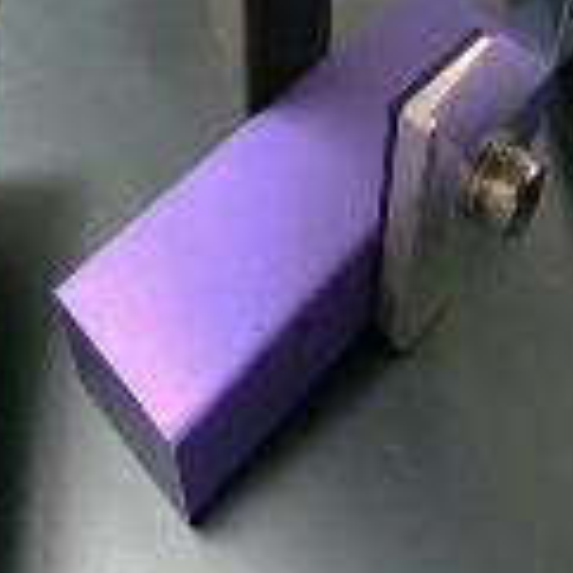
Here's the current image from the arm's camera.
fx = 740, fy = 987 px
How far is the point at column 40, row 201 from where the picture was taken (cm)? Reply in plain English.
Approximately 16.4 cm.
Estimate how far from the lens the point at column 120, row 319 is. In cm, please. Reply in plain English.
I'd say 13.1 cm.
Range to the point at column 139, row 130 (cm)? Reply in plain English.
That's 17.4 cm.
